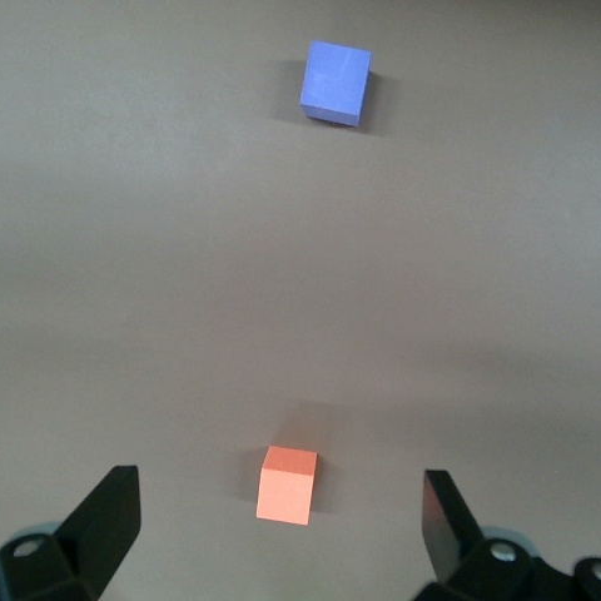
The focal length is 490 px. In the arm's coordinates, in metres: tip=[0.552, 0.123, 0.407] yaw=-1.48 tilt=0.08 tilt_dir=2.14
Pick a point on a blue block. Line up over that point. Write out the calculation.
Blue block: at (337, 69)
Where the gripper would land: (328, 300)
Gap right in the image ≈ 0.013 m
Gap up in the image ≈ 0.236 m
Image right, in the arm's axes = (cos(yaw), sin(yaw)) = (cos(-1.48), sin(-1.48)) = (0.091, -0.996)
Image up, in the arm's axes = (-sin(yaw), cos(yaw)) = (0.996, 0.091)
Move = gap right × image right + gap up × image up = 0.013 × (0.091, -0.996) + 0.236 × (0.996, 0.091) = (0.236, 0.009) m
New position = tip + move = (0.552, 0.123) + (0.236, 0.009) = (0.788, 0.132) m
Length of the move = √(0.236² + 0.009²) = 0.236 m
Lined up before moving (within 0.02 m)? 0.236 ≥ 0.02, so no
